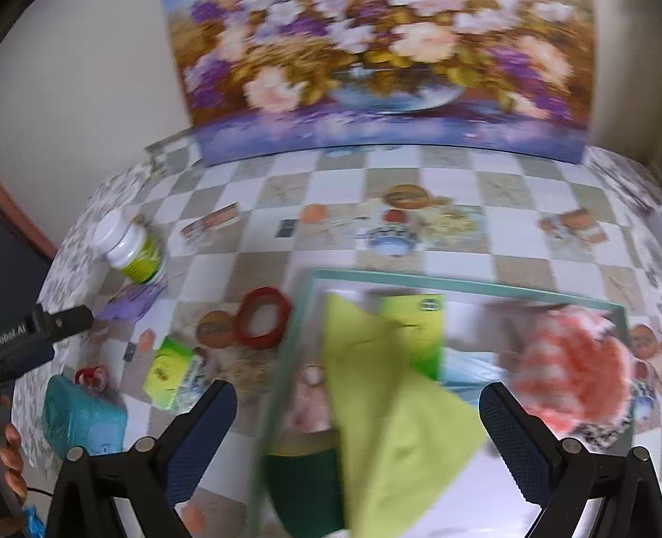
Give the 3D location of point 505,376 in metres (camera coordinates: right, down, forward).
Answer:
(0.118, 0.071, 0.162)

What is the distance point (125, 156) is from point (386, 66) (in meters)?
0.647

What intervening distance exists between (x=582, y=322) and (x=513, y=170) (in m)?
0.238

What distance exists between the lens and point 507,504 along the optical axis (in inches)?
5.19

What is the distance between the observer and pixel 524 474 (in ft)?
0.183

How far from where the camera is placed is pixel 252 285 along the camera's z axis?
0.289m

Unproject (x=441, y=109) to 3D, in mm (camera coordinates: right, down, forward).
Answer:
(134, -207, 312)

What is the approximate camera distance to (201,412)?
79 mm

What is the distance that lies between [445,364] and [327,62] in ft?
1.183

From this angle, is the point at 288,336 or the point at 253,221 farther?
the point at 253,221

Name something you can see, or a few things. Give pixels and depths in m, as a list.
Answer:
- tray [445, 283]: 0.216 m

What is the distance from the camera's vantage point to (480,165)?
31.2 centimetres

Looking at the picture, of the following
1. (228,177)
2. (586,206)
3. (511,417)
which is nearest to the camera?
(511,417)

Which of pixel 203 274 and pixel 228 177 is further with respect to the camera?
pixel 228 177

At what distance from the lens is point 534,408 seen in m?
0.133

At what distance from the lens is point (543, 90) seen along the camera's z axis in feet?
0.809

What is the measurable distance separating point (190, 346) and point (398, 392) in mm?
217

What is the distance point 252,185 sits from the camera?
0.378 meters
